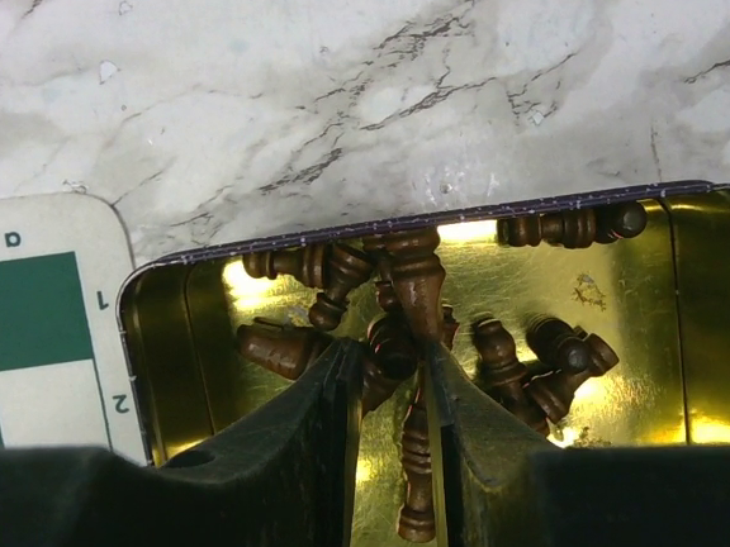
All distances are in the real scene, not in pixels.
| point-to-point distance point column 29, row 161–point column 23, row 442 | 98 mm. |
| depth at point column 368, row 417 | 195 mm. |
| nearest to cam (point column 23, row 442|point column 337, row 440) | Point column 337, row 440. |
